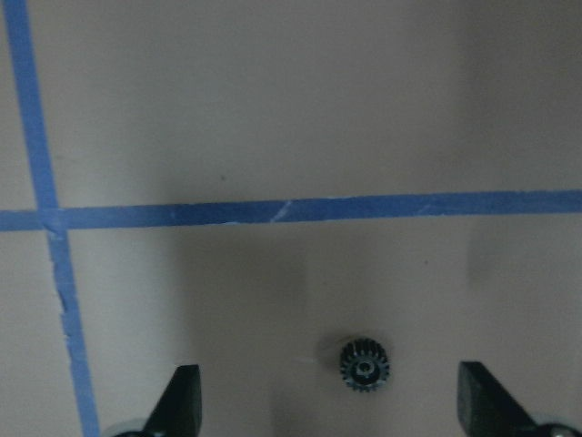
right shift needed to reach the gear?
[A] Yes
[B] No
-> [A]
